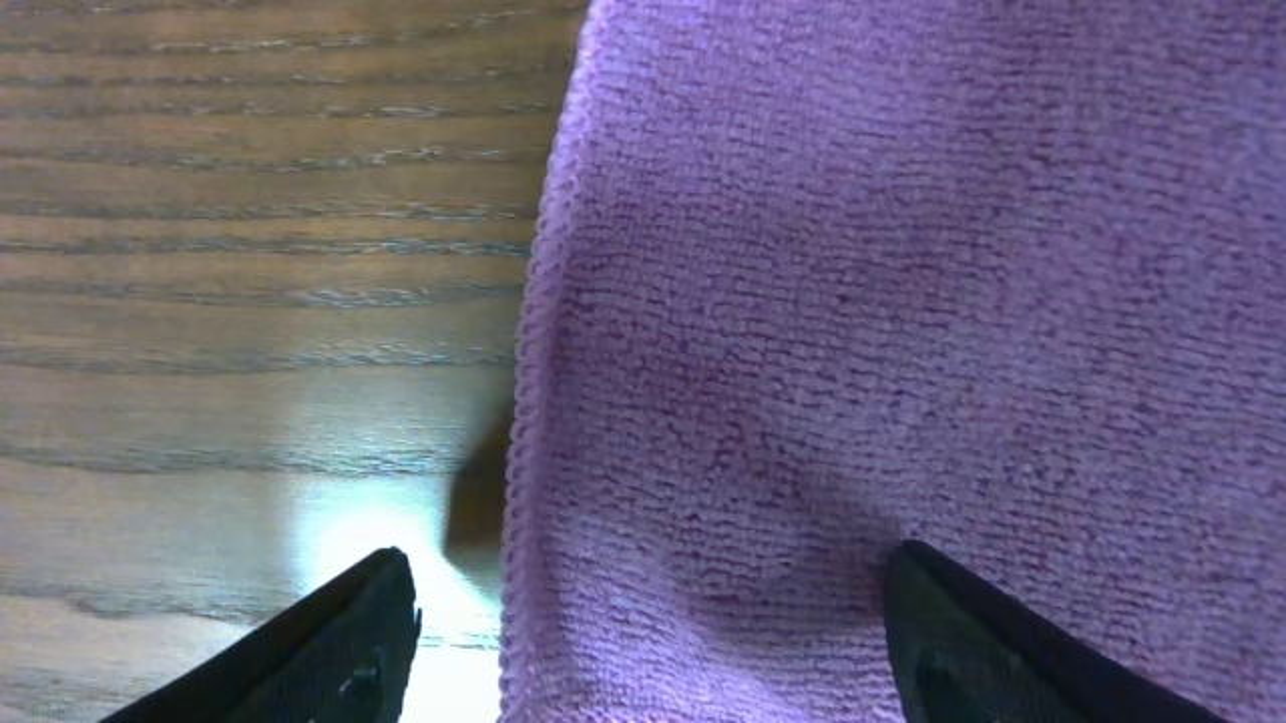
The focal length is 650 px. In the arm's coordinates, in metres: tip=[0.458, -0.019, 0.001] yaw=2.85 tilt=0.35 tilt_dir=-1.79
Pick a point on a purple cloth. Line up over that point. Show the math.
Purple cloth: at (905, 314)
Going straight down, the gripper lands at: (635, 598)
Offset right in the image ≈ 0.037 m
Offset up in the image ≈ 0.041 m
Image right, in the arm's axes = (cos(yaw), sin(yaw)) = (cos(2.85), sin(2.85)) = (-0.958, 0.287)
Image up, in the arm's axes = (-sin(yaw), cos(yaw)) = (-0.287, -0.958)
Move = offset right × image right + offset up × image up = 0.037 × (-0.958, 0.287) + 0.041 × (-0.287, -0.958) = (-0.047, -0.029) m
New position = tip + move = (0.458, -0.019) + (-0.047, -0.029) = (0.411, -0.048) m
Length of the move = √((-0.047)² + (-0.029)²) = 0.055 m
Lined up before the move (within 0.02 m)? 0.055 ≥ 0.02, so no
